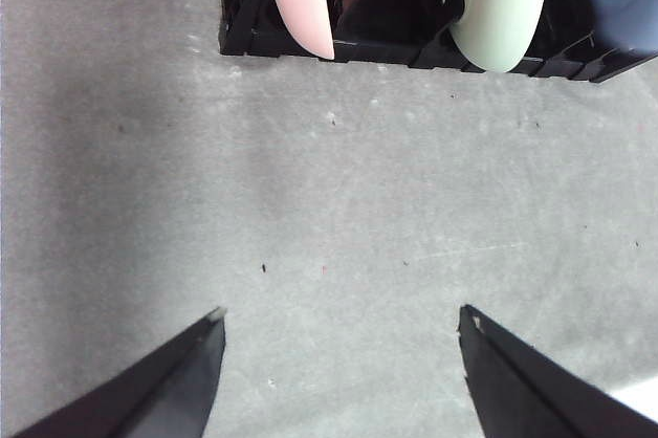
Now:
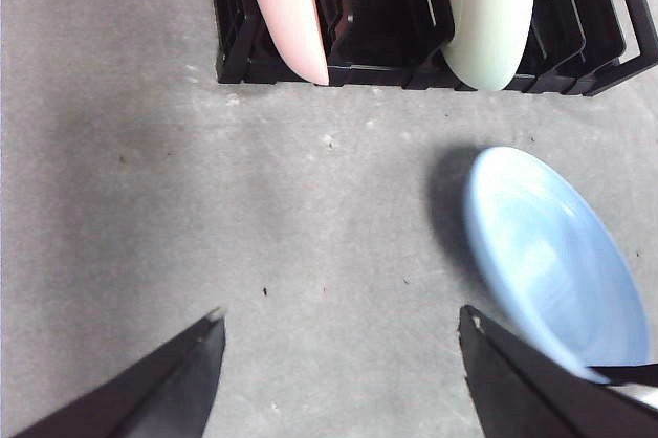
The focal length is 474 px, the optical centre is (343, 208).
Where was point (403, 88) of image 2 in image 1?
[409, 67]
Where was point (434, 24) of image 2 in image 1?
[443, 0]
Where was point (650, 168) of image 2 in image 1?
[653, 157]
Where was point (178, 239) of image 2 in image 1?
[177, 212]
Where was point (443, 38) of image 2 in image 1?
[452, 15]
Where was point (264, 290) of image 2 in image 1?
[263, 267]
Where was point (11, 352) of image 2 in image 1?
[5, 320]
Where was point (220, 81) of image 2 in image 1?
[223, 52]
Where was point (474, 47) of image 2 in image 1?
[484, 25]
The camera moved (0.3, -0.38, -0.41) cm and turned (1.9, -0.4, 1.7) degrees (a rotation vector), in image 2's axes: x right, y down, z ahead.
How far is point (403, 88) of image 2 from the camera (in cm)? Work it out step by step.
Match in image 1: (409, 67)
Lens distortion: small
Corrected for the turn = (409, 67) rotated by (-1.9, 0.4, -1.7) degrees = (408, 82)
Parallax in y = 82 - 88 = -6 px, too small to triangulate
Depth ≈ 40.7 cm
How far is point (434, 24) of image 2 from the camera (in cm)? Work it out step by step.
Match in image 1: (443, 0)
Lens distortion: small
Corrected for the turn = (443, 0) rotated by (-1.9, 0.4, -1.7) degrees = (439, 15)
Parallax in y = 15 - 24 = -9 px, too small to triangulate
Depth ≈ 36.3 cm
